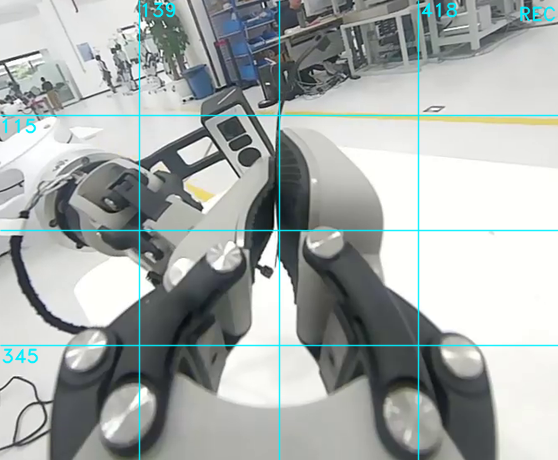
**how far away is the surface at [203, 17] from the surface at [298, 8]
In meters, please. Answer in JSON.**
{"estimate_m": 1.38}

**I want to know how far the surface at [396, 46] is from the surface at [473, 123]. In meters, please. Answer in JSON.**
{"estimate_m": 2.13}

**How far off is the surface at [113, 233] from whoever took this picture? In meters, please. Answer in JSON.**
{"estimate_m": 0.19}

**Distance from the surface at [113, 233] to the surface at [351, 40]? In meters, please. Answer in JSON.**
{"estimate_m": 4.51}

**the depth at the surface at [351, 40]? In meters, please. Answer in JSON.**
{"estimate_m": 4.00}

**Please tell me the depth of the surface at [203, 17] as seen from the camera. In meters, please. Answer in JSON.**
{"estimate_m": 4.38}

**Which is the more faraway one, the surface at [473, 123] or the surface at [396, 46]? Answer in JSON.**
{"estimate": "surface at [396, 46]"}

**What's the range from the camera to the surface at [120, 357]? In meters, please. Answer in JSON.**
{"estimate_m": 0.08}

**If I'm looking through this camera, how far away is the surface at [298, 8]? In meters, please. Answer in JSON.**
{"estimate_m": 3.79}

